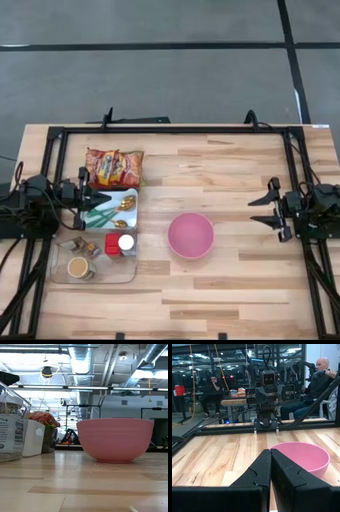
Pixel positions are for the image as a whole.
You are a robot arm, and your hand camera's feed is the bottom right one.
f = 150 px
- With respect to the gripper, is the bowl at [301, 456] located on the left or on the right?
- That's right.
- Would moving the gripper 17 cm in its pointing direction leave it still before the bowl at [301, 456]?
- yep
